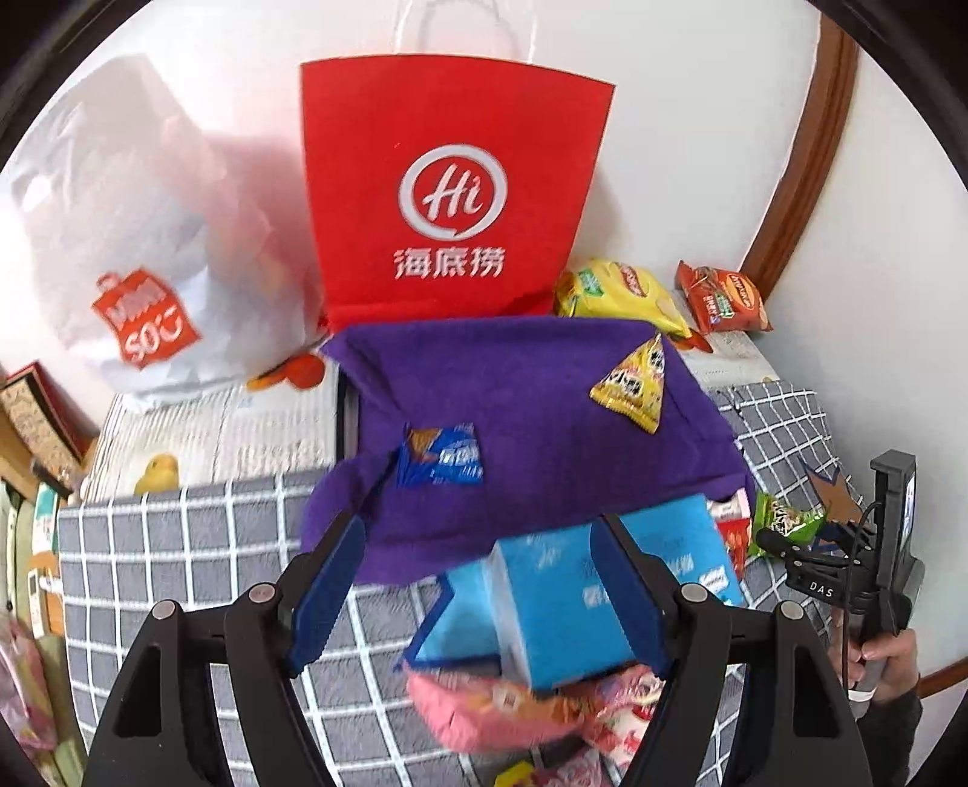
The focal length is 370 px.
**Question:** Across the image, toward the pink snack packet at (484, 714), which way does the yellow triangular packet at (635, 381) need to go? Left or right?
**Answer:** left

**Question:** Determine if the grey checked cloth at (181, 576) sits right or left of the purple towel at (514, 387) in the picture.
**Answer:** left

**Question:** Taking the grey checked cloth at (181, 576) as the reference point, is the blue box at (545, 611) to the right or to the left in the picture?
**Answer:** right

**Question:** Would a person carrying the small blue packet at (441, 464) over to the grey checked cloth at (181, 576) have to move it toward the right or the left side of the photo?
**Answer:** left

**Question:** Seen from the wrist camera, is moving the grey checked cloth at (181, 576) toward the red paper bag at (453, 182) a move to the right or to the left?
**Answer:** right

